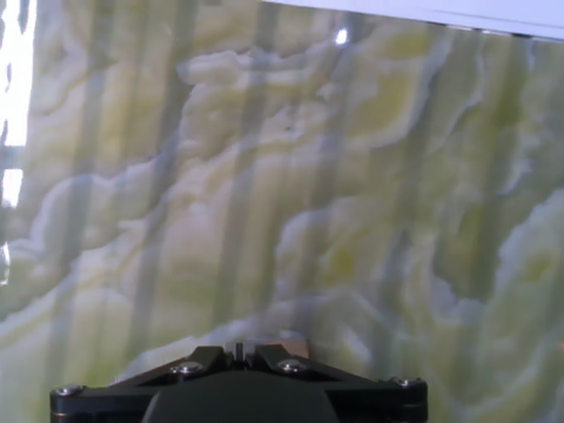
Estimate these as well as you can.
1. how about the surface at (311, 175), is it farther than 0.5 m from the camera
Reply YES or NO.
NO.
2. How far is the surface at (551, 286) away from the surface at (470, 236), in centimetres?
4.4 cm.
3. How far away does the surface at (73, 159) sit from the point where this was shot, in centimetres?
25.8 cm.
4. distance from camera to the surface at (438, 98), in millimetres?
256 mm.
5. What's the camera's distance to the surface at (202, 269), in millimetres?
261 mm.
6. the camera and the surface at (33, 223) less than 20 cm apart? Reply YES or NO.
NO.
